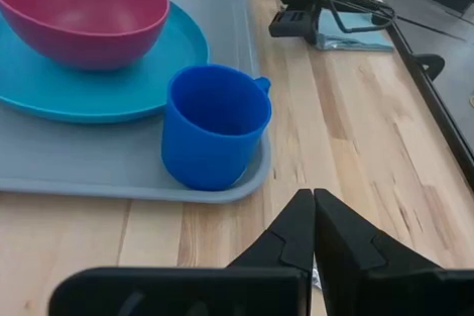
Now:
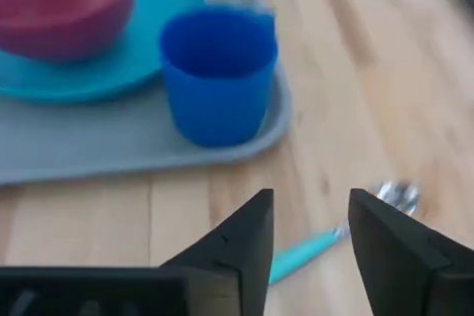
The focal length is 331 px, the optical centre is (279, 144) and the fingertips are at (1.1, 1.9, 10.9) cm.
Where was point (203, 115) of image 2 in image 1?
[194, 158]
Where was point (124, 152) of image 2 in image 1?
[109, 177]
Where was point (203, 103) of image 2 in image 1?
[198, 148]
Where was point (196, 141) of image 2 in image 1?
[179, 180]
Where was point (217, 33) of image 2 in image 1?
[221, 91]
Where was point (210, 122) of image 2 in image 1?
[198, 166]
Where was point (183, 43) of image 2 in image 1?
[191, 92]
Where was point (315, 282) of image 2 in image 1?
out of view
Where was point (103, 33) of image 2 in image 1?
[123, 57]
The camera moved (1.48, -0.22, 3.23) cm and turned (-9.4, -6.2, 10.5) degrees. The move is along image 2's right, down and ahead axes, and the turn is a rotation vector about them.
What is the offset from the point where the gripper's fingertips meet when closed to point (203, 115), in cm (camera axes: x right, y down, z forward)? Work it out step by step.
Match in image 1: (194, 158)
Lens distortion: small
With the camera's turn undone = (194, 158) rotated by (9.4, 6.2, -10.5) degrees = (230, 116)
Disparity in x = 230 − 203 = 27 px
Pixels from centre = 230 − 279 = -49 px
Depth = (focal length × move right − pixels from centre × move ahead) / disparity = (331 × 1.48 − (-49) × 3.23) / 27 = (489.88 − (-158.27)) / 27 = 648.15 / 27 = 24.0 cm
Right of the camera = (x − centre x) × depth / focal length = (203 − 279) × 24.0 / 331 = -5.5 cm
Down from the camera = (y − centre y) × depth / focal length = (115 − 144) × 24.0 / 331 = -2.1 cm
From the fingertips = (right, down, depth) − fingertips = (-5.5, -2.1, 24.0) − (1.1, 1.9, 10.9) = (-6.6, -4.0, 13.1) cm
Between the fingers? no
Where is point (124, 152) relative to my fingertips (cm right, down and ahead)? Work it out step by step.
Match in image 1: (109, 177)
Lens distortion: small
With the camera's turn undone = (109, 177) rotated by (9.4, 6.2, -10.5) degrees = (157, 148)
Disparity in x = 157 − 124 = 33 px
Pixels from centre = 157 − 279 = -122 px
Depth = (focal length × move right − pixels from centre × move ahead) / disparity = (331 × 1.48 − (-122) × 3.23) / 33 = (489.88 − (-394.06)) / 33 = 883.94 / 33 = 26.8 cm
Right of the camera ≈ -12.7 cm
Down from the camera ≈ 0.7 cm
From the fingertips = (right, down, depth) − fingertips = (-12.7, 0.7, 26.8) − (1.1, 1.9, 10.9) = (-13.8, -1.2, 15.9) cm
Between the fingers? no
